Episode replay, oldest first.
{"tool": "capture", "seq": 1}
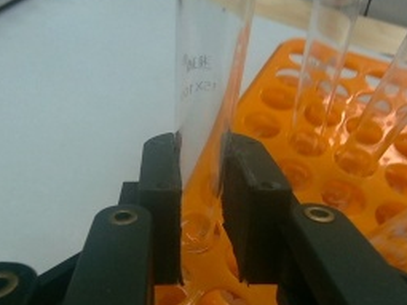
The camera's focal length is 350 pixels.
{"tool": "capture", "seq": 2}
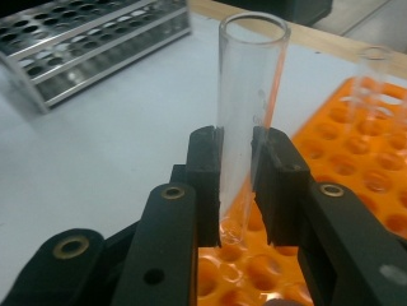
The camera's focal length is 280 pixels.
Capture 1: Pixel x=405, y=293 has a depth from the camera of 55 mm.
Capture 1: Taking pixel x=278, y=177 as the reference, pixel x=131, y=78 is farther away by 185 mm.
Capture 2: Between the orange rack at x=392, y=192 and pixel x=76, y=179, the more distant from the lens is pixel x=76, y=179.
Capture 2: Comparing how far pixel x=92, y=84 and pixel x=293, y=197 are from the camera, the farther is pixel x=92, y=84.
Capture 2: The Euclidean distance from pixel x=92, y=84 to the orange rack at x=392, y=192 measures 342 mm.
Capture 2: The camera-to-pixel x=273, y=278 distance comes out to 137 mm.
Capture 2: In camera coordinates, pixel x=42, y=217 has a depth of 232 mm.
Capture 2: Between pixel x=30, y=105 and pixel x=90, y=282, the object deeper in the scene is pixel x=30, y=105.
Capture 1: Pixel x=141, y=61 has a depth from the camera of 282 mm.
